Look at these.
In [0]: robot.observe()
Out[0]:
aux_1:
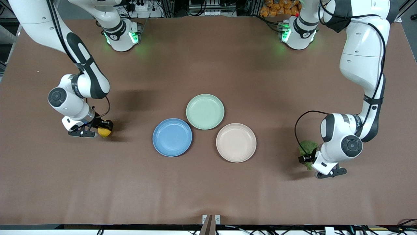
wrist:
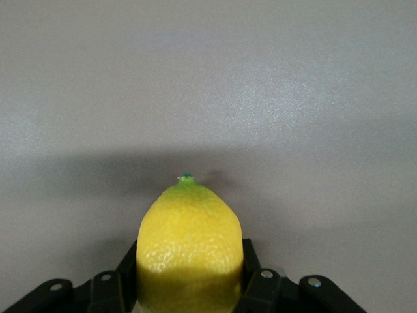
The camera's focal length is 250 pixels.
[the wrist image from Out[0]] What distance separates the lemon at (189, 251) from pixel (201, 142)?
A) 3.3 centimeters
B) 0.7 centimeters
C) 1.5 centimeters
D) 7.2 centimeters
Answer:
D
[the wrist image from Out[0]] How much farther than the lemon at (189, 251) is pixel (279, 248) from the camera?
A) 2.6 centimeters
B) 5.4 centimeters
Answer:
B
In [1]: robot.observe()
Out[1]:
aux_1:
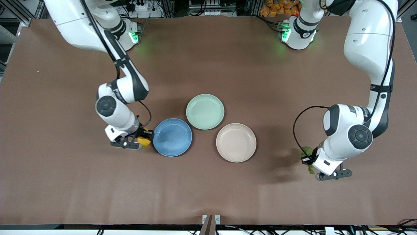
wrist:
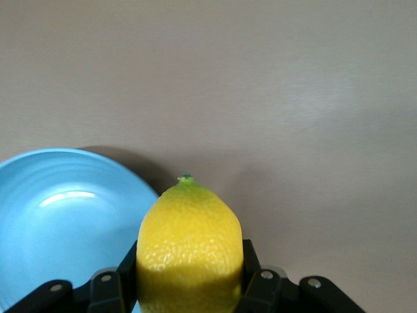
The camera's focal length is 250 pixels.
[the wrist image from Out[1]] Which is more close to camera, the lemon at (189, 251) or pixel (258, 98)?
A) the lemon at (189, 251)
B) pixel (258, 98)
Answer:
A
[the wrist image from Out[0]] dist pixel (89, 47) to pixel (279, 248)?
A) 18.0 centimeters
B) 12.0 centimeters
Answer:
A
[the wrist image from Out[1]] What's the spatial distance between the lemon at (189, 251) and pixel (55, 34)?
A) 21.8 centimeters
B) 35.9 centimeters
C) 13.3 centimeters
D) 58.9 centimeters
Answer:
A
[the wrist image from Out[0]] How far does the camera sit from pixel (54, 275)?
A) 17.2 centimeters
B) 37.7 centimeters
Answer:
A
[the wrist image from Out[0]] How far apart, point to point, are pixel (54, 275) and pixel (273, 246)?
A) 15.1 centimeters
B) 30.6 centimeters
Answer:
A
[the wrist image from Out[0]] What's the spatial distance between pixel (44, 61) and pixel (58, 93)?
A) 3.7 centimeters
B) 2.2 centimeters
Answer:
B
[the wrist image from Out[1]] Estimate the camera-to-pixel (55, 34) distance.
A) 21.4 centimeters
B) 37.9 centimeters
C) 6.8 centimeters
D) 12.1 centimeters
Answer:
A
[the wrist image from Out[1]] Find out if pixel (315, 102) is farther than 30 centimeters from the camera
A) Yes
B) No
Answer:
B
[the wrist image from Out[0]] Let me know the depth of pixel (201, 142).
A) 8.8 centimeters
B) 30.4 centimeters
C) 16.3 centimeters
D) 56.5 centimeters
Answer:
C
